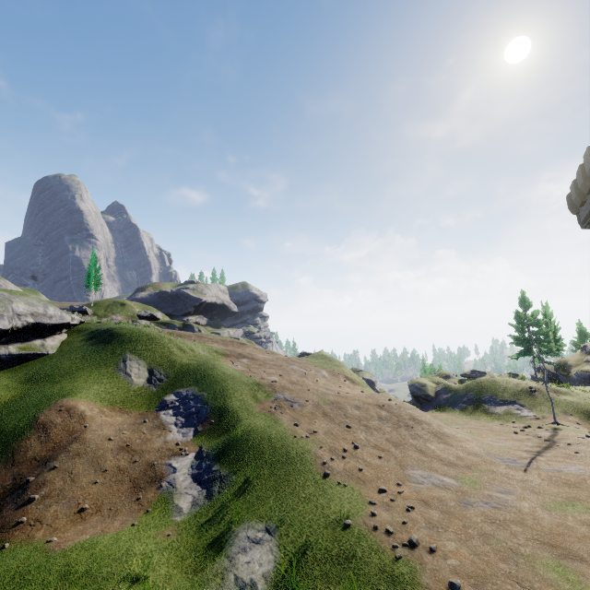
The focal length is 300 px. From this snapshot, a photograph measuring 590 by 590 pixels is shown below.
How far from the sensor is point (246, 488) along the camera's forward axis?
41.3 feet

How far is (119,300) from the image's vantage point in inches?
2227

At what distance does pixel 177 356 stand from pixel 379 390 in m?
38.8

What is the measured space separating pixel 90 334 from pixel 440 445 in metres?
30.5

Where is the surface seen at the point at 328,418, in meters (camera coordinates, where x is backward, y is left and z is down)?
(-18.19, -2.07, 7.59)

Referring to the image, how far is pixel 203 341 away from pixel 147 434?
1965 centimetres

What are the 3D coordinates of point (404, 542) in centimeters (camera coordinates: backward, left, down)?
(-899, -333, 755)

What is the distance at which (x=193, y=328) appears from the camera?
1954 inches

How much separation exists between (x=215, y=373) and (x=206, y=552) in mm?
14172

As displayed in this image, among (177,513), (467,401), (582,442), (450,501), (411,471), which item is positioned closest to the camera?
(450,501)

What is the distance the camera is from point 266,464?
543 inches

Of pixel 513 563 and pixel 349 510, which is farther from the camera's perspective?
pixel 349 510

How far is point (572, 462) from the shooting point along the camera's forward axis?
14.2m

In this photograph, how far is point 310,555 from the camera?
30.5 ft

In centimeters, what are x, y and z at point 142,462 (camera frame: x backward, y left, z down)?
(-1508, 780, 855)

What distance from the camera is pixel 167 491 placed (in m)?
13.2

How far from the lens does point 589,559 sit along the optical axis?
805 cm

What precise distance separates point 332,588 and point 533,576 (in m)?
5.18

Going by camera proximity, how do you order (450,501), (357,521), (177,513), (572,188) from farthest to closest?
(572,188) > (177,513) > (450,501) > (357,521)

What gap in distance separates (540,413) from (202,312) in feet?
217

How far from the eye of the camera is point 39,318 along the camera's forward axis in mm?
25281

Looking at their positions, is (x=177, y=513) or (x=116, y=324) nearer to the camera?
(x=177, y=513)
